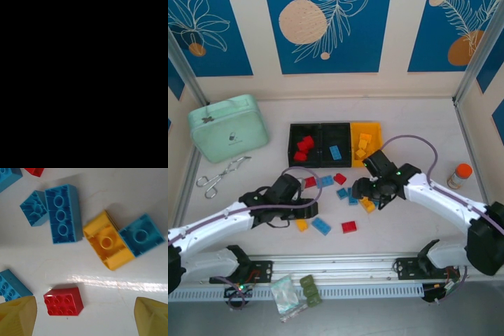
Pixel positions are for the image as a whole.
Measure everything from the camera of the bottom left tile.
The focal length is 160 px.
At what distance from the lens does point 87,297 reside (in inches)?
8.30

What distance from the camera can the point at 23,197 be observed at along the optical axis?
0.709ft

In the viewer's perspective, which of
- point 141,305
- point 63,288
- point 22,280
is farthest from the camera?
point 22,280

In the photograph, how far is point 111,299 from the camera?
0.647ft

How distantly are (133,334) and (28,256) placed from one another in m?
0.181

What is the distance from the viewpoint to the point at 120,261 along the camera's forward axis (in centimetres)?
16.1

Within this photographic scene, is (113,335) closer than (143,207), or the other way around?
(143,207)

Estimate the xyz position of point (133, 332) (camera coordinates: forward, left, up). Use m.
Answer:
(0.195, -0.063, -0.101)

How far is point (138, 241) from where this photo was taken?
0.485 ft

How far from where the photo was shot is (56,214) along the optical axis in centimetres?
17.6

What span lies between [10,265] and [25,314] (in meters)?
0.200

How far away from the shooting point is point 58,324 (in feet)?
0.802

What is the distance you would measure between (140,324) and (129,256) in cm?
8.0

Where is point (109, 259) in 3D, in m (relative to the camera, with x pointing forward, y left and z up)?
(0.163, -0.027, -0.008)

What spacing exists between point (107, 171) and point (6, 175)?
13.1cm

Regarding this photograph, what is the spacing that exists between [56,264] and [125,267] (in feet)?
0.311

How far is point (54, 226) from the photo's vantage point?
0.184 meters

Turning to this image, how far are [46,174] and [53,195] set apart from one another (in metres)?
0.039

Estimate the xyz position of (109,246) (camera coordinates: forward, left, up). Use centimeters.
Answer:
(16.2, -2.6, 0.6)

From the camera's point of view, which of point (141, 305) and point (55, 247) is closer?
point (141, 305)

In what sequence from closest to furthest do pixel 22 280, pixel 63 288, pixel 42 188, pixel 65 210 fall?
1. pixel 65 210
2. pixel 42 188
3. pixel 63 288
4. pixel 22 280

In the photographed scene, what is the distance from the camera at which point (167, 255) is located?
160mm

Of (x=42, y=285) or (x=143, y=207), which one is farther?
(x=42, y=285)
